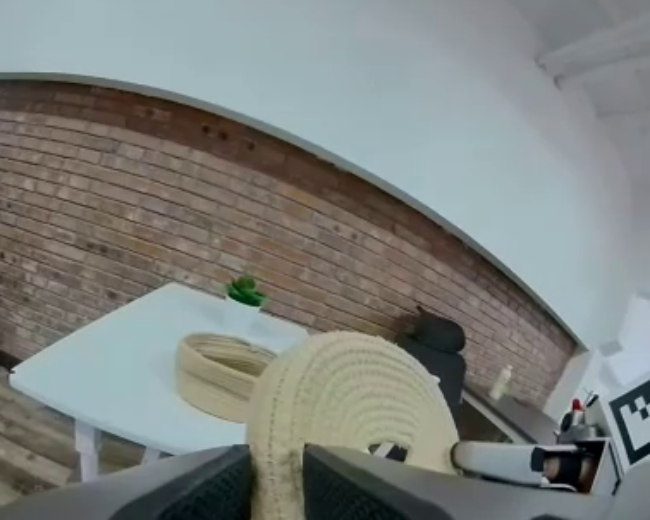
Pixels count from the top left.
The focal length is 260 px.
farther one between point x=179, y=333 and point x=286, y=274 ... point x=286, y=274
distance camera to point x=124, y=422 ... 23cm
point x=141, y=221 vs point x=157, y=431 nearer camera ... point x=157, y=431
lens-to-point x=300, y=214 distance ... 109cm
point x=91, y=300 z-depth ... 84cm
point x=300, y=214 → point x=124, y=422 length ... 96cm
